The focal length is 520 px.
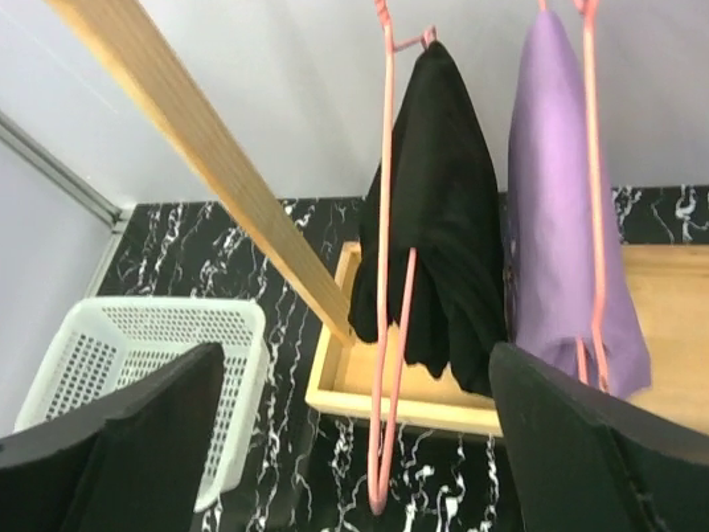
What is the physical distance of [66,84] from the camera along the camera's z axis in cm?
75.3

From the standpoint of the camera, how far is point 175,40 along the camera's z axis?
2.107 feet

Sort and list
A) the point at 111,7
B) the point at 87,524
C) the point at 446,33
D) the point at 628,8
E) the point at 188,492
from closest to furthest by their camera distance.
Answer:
the point at 87,524
the point at 188,492
the point at 111,7
the point at 628,8
the point at 446,33

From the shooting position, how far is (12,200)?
2.904ft

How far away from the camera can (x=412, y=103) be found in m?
0.40

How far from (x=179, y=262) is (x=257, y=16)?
0.47m

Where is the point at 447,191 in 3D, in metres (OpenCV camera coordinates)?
(0.067, -0.054, 0.374)

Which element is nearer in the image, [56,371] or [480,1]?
[480,1]

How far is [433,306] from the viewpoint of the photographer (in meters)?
0.41

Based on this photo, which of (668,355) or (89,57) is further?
(89,57)

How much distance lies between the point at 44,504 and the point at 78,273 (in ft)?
3.51

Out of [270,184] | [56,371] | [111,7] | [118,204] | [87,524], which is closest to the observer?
[87,524]

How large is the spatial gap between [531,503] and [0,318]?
98.8cm

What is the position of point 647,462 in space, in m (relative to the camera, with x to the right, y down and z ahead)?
(0.039, 0.026, 0.067)

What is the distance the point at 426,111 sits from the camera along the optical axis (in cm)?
39.2

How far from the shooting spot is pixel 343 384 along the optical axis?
0.69 meters

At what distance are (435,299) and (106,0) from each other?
11.65 inches

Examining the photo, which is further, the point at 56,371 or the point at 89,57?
the point at 56,371

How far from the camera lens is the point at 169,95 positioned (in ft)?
1.21

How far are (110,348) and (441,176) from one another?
0.67 metres

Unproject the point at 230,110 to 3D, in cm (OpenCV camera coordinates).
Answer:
(-17.3, -21.8, 73.7)

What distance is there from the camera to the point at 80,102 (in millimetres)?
784

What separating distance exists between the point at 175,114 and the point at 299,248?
217mm
